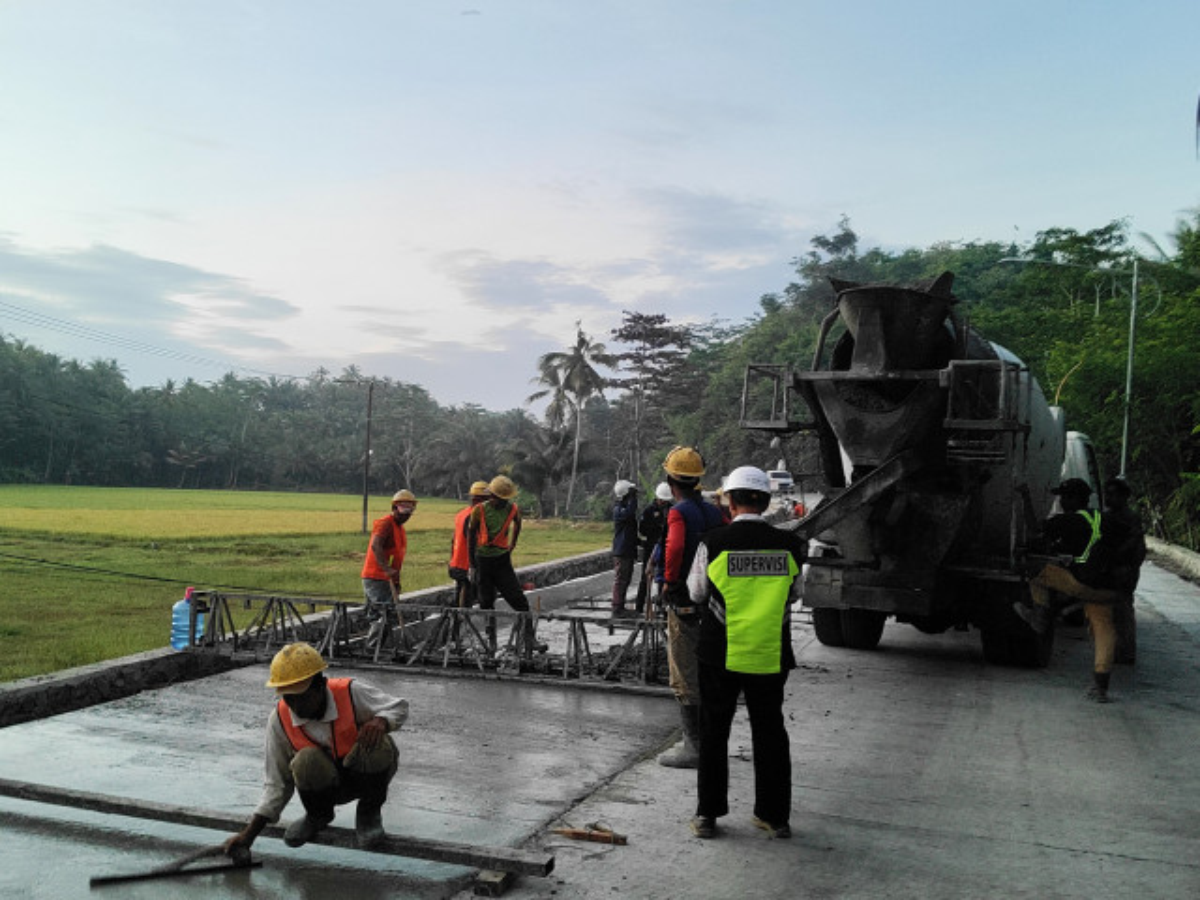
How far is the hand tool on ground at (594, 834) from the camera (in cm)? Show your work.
Edge pixels: (552, 830), (627, 840)
True span ≈ 36.0 cm
Span in pixels = √((627 − 552)² + (840 − 830)²) = 76 px
Focal length ≈ 1090 px
Distance from the camera = focal length × true span ÷ span in pixels = 1090 × 36.0 ÷ 76 = 516.3 cm
